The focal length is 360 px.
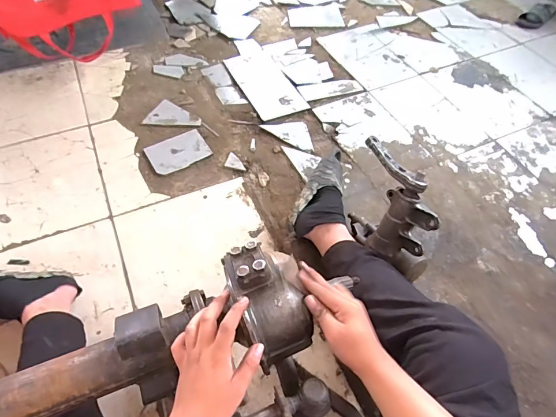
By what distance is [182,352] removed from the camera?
505 millimetres

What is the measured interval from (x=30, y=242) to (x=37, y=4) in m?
0.689

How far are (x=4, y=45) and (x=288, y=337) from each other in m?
1.457

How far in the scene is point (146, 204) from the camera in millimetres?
1039

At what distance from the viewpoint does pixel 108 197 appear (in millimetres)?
1035

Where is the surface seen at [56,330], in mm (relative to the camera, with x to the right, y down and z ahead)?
(-444, 243, 710)

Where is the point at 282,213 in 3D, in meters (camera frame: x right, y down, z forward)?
(0.012, 0.016, 1.068)

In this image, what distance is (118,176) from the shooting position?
3.524 feet

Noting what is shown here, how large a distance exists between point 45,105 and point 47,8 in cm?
28.9

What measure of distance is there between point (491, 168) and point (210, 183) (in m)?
0.890

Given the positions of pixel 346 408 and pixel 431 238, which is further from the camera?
pixel 431 238

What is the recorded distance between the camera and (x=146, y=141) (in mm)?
1154

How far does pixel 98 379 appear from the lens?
0.500 metres

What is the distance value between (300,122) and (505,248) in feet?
2.349

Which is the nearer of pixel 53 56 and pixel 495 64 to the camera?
pixel 53 56

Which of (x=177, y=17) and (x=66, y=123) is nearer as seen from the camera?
(x=66, y=123)

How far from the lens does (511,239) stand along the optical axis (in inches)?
41.37

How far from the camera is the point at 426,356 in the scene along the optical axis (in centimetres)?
58.2

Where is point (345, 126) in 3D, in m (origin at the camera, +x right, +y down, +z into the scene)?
(0.230, -0.280, 1.261)

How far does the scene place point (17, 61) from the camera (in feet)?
4.160

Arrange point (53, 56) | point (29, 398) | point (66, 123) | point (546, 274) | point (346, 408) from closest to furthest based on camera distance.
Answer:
1. point (29, 398)
2. point (346, 408)
3. point (546, 274)
4. point (66, 123)
5. point (53, 56)

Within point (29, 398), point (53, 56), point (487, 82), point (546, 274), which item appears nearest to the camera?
point (29, 398)

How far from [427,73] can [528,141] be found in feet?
1.408
